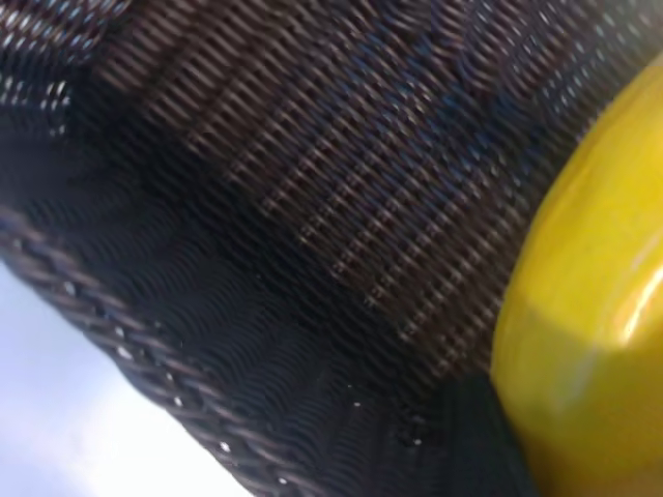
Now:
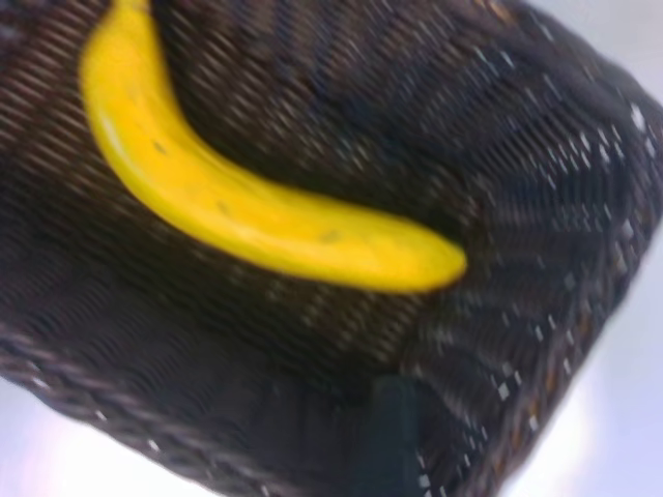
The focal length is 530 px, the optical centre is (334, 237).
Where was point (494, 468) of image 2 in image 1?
out of view
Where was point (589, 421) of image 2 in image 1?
out of view
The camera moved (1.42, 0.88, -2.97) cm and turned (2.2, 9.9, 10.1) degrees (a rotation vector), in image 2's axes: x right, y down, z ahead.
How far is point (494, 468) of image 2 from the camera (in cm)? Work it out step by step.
Match in image 1: out of view, so can't triangulate
Depth ≈ 21.3 cm
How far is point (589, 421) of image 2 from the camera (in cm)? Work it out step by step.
Match in image 1: out of view, so can't triangulate
Depth ≈ 33.1 cm
